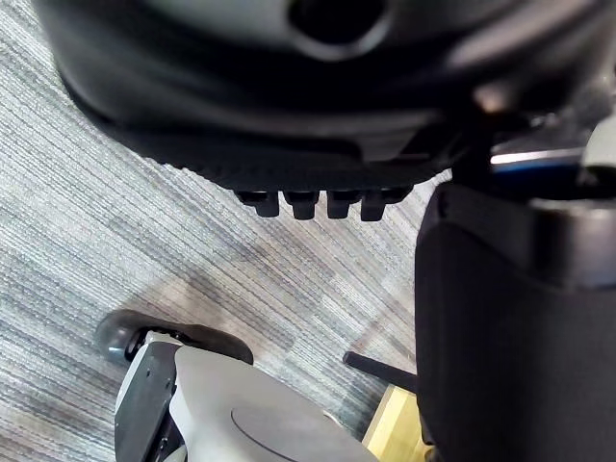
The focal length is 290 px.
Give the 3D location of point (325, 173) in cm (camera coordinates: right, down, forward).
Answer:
(0.1, -1.5, 6.1)

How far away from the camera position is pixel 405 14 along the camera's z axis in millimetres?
38

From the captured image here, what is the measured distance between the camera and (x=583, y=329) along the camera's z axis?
1.32 inches

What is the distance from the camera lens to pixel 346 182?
0.207 ft

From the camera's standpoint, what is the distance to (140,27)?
3.8 centimetres

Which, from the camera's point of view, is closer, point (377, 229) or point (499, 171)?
point (499, 171)

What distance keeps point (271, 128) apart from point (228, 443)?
91 millimetres

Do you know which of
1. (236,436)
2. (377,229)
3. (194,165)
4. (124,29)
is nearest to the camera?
(124,29)

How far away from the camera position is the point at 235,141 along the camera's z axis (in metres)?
0.05

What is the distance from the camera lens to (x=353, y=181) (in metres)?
0.06

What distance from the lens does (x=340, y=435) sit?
104 mm

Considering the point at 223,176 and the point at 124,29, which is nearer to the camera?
the point at 124,29

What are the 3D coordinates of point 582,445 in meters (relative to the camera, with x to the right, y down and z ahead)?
(0.035, 0.026, 0.037)

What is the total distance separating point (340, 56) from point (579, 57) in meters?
0.04

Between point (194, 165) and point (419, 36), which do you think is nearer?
point (419, 36)

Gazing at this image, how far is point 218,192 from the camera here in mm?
377

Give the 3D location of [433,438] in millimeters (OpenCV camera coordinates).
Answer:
(21, 36, 53)

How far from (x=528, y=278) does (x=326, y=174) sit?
40mm

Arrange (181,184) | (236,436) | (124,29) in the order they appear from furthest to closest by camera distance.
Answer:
(181,184)
(236,436)
(124,29)

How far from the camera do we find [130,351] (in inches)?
13.07

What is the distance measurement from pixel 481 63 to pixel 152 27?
46 millimetres

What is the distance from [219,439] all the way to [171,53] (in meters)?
0.10

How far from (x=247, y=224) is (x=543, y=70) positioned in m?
0.37
